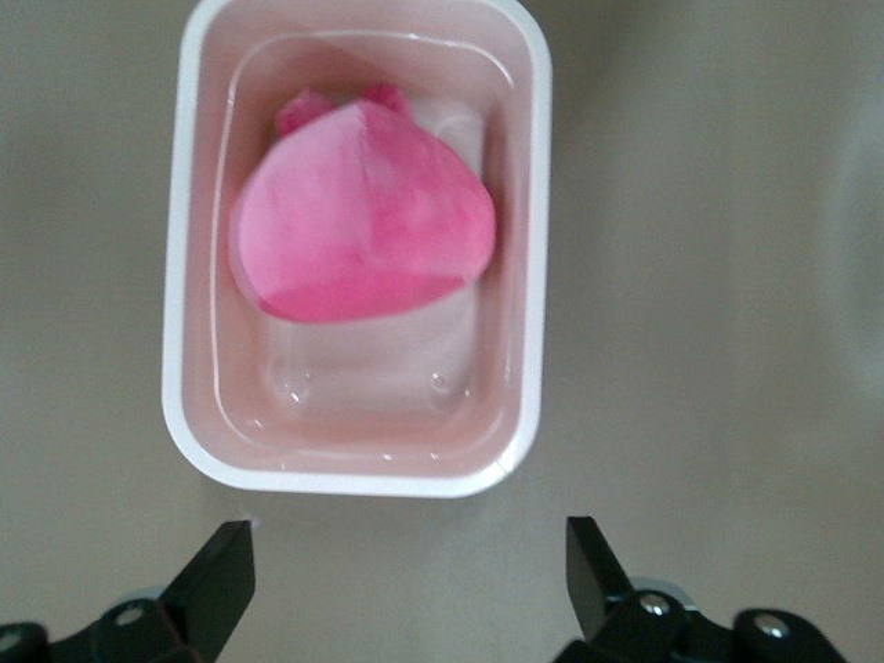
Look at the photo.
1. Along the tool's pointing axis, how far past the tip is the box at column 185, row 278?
18.7 centimeters
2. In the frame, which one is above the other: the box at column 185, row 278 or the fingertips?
The box at column 185, row 278
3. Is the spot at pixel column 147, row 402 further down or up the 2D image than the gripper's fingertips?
Up
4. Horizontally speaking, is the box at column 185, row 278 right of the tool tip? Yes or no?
No
